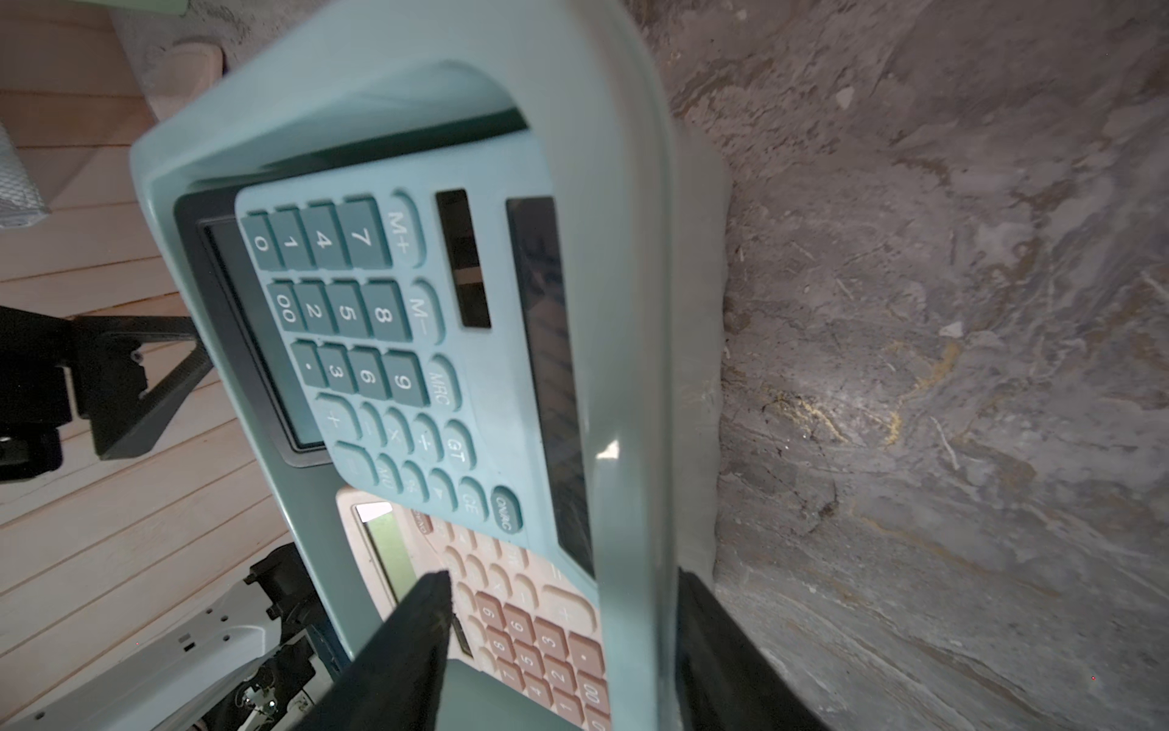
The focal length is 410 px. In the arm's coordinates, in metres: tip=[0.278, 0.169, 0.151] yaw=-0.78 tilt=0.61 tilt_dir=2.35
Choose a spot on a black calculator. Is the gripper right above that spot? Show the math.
Black calculator: at (252, 331)
Spot straight below the gripper: (730, 359)
Offset right in the image ≈ -0.151 m
Offset up in the image ≈ 0.025 m
Image right, in the arm's axes = (cos(yaw), sin(yaw)) = (cos(-0.78), sin(-0.78)) = (0.711, -0.703)
Image up, in the arm's axes = (-sin(yaw), cos(yaw)) = (0.703, 0.711)
Move = offset right × image right + offset up × image up = -0.151 × (0.711, -0.703) + 0.025 × (0.703, 0.711) = (-0.090, 0.124) m
Goal = tip + move = (0.278, 0.169) + (-0.090, 0.124) = (0.188, 0.293) m
Distance to move = √((-0.090)² + 0.124²) = 0.153 m
Lined up (within 0.02 m)? 0.153 ≥ 0.02, so no
